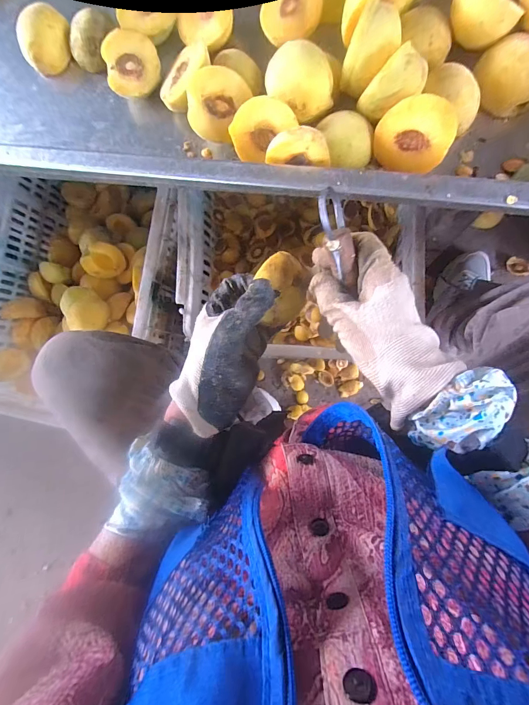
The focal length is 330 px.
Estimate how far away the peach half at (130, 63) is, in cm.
39.1
